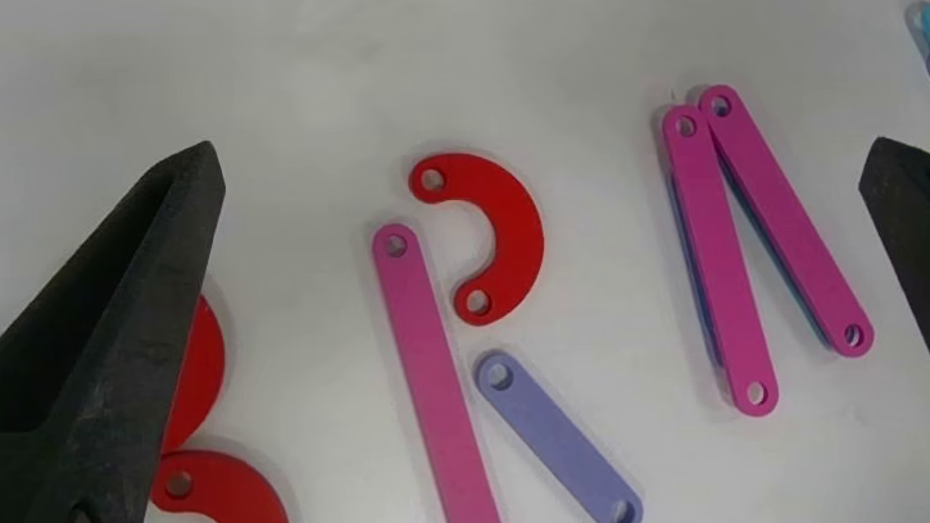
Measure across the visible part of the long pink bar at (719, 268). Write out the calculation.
True span ≈ 12.9 cm
Opposite edges: (678, 107), (757, 415)
Apparent span = √((757 - 678)² + (415 - 107)²) = 318 px
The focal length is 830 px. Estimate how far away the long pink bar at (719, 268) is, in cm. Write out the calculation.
Distance = focal length · true span / apparent span = 830 · 12.9 / 318 = 33.7 cm
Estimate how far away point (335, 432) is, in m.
0.303
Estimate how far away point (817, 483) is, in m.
0.344
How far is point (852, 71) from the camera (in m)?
0.383
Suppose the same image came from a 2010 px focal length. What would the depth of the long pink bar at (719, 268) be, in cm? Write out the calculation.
Distance = focal length · true span / apparent span = 2010 · 12.9 / 318 = 81.5 cm
